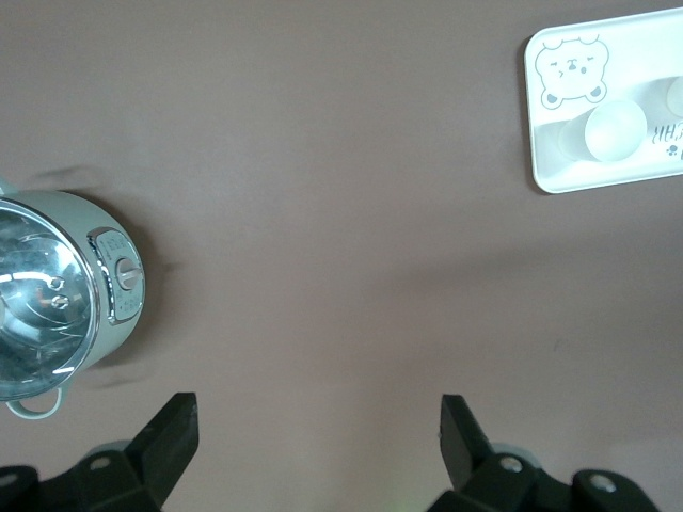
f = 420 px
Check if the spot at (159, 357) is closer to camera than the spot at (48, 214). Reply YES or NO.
NO
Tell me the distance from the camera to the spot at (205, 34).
55.2cm.
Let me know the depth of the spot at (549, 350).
The depth is 63.6cm.
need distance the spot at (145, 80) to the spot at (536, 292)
Looks like 63.6cm.
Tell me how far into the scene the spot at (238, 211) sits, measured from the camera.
About 59.1cm.
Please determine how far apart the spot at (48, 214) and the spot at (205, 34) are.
30.6cm
